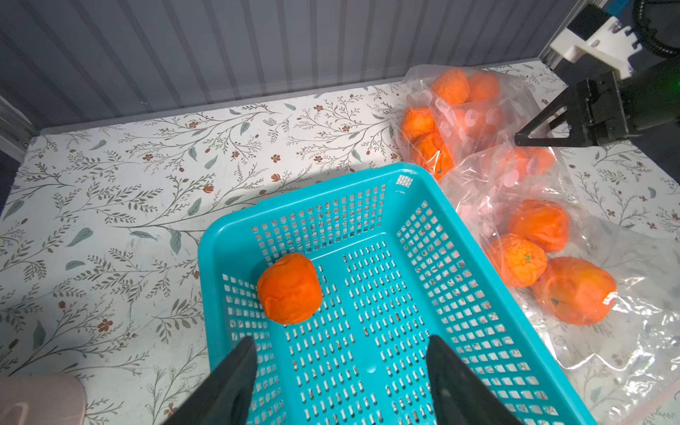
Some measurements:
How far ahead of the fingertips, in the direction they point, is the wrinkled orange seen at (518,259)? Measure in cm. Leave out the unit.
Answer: 18.8
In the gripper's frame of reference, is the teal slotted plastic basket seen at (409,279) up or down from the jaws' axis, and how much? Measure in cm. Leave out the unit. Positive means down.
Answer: 13.9
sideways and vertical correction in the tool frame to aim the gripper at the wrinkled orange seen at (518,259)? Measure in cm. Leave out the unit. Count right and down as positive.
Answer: (23.1, 10.3)
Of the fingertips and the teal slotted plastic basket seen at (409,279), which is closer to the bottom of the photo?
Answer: The fingertips.
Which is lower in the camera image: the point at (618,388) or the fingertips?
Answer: The point at (618,388).
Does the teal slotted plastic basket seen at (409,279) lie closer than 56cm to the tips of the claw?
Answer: Yep.
